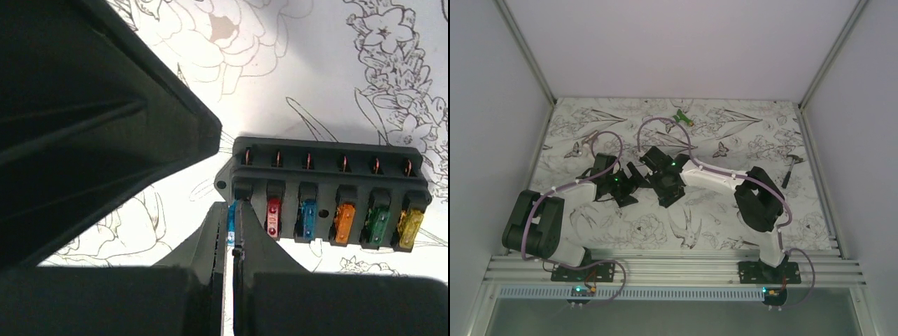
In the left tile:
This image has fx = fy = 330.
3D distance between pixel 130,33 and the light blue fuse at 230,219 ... 71 millimeters
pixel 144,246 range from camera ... 224 millimeters
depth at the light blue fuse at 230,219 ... 118 millimeters
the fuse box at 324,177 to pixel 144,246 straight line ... 134 millimeters
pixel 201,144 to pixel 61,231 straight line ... 48 millimeters
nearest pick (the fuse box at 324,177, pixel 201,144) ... pixel 201,144
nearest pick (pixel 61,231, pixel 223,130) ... pixel 61,231
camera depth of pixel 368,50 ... 146 millimeters
